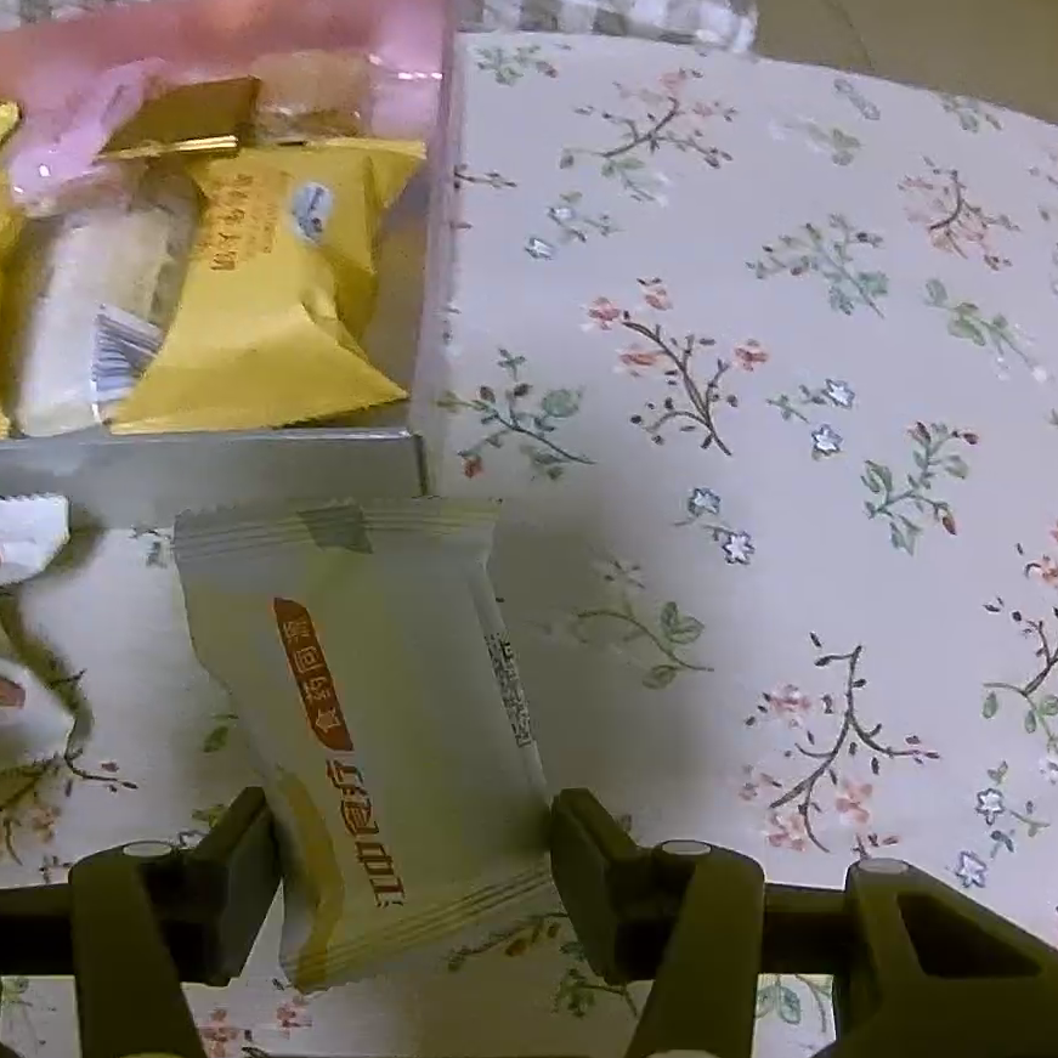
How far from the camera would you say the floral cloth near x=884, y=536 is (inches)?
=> 9 in
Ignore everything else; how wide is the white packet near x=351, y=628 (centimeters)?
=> 4 cm
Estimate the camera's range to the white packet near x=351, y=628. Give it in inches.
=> 6 in
